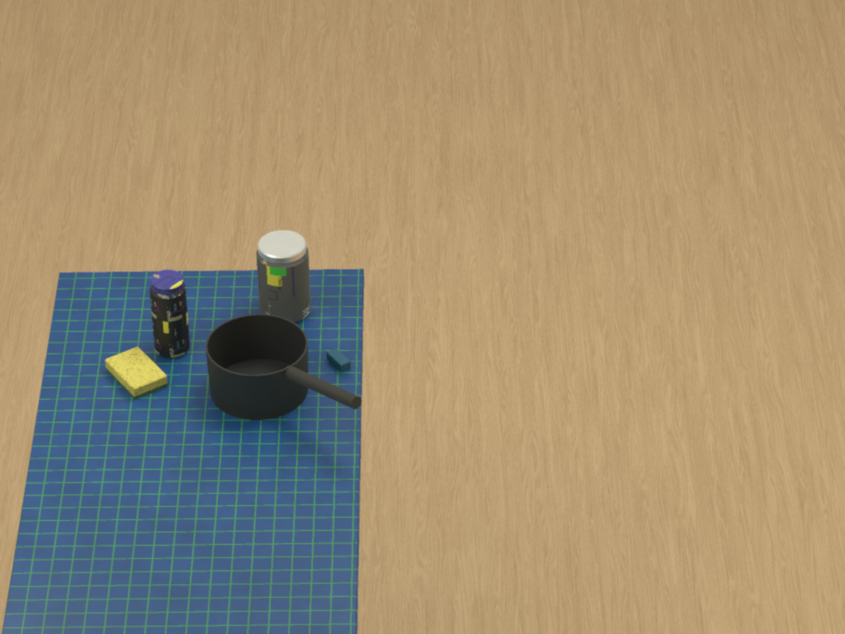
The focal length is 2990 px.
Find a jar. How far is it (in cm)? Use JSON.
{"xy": [284, 275], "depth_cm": 509.8}
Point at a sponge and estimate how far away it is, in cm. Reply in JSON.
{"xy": [136, 372], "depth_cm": 502.2}
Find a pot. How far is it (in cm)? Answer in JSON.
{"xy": [263, 368], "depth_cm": 506.1}
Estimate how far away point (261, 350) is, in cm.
507.2
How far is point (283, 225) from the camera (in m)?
6.826
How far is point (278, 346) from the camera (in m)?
5.059
